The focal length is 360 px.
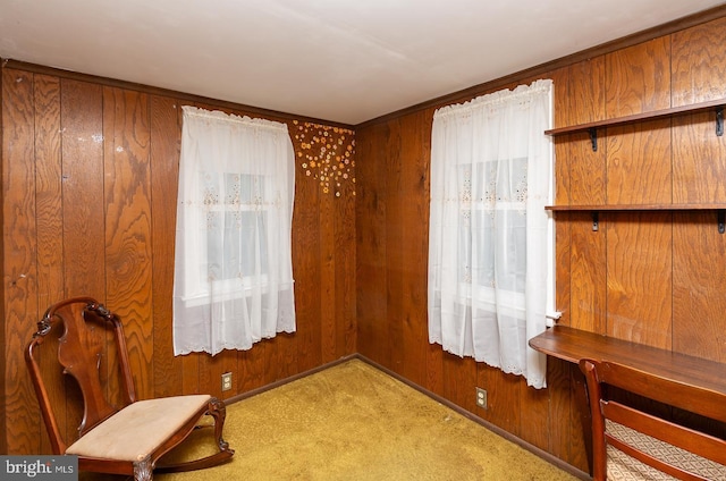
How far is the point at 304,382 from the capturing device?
10.3 feet

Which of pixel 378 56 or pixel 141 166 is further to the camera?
pixel 141 166

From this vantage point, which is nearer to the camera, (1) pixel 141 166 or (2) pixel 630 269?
(2) pixel 630 269

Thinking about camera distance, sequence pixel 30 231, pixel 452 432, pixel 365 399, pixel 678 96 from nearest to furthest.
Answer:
pixel 678 96, pixel 30 231, pixel 452 432, pixel 365 399

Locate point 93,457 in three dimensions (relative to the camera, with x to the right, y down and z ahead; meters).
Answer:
(-1.23, 0.99, 1.63)

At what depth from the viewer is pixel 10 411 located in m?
1.99

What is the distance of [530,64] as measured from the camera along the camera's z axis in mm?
2072

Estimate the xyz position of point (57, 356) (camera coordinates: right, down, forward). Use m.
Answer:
(-1.81, 0.69, 2.11)

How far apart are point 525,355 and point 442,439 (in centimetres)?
79

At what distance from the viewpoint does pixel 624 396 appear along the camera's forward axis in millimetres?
1801

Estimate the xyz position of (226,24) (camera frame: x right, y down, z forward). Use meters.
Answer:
(-0.62, -0.97, 1.61)

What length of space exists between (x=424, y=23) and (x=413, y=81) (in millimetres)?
719

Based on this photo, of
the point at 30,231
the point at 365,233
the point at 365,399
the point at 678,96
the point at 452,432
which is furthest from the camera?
the point at 365,233

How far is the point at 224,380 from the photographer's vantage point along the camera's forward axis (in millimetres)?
2775

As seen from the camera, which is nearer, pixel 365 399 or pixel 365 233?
pixel 365 399

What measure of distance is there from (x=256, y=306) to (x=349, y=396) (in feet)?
3.44

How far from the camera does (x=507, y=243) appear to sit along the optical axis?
2.21 m

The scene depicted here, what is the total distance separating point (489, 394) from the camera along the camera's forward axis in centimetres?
245

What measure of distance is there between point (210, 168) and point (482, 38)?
6.40ft

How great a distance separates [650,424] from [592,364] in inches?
9.6

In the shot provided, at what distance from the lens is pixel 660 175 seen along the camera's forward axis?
1692mm

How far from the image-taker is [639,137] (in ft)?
5.75

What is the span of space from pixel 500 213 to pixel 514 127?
0.53m
